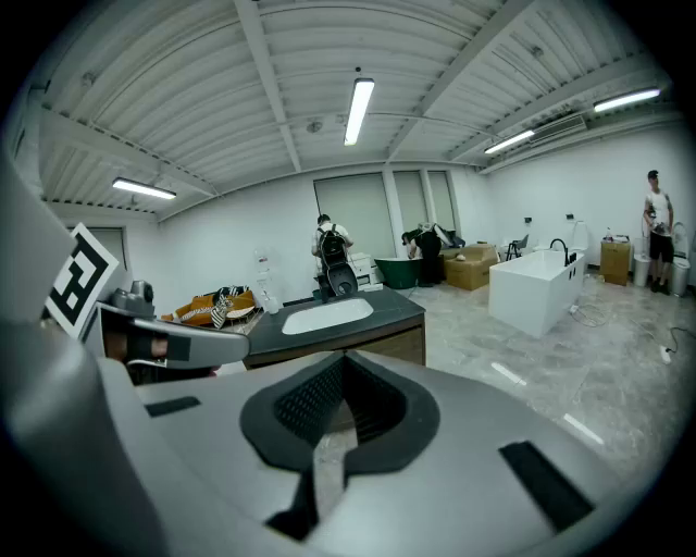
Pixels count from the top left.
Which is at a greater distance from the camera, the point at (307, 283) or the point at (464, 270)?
The point at (307, 283)
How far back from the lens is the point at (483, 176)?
356 centimetres
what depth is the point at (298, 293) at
340 centimetres
